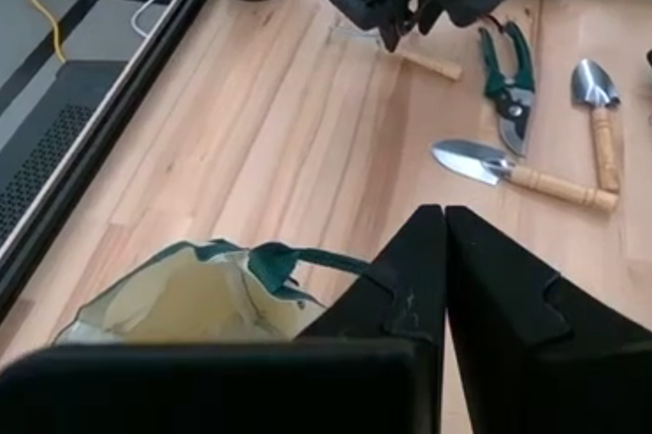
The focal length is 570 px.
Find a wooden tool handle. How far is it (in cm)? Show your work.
Position in the image: (536, 181)
Endpoints: (511, 173), (615, 205)
Span in pixels = √((615 − 511)² + (205 − 173)²) = 109 px
Physical span ≈ 9.3 cm
Depth = focal length × physical span ÷ span in pixels = 570 × 9.3 ÷ 109 = 48.6 cm
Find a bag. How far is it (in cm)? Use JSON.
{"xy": [211, 292], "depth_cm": 35.3}
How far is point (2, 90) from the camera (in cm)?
171.5
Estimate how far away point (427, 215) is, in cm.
10.0
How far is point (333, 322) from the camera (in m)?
0.06
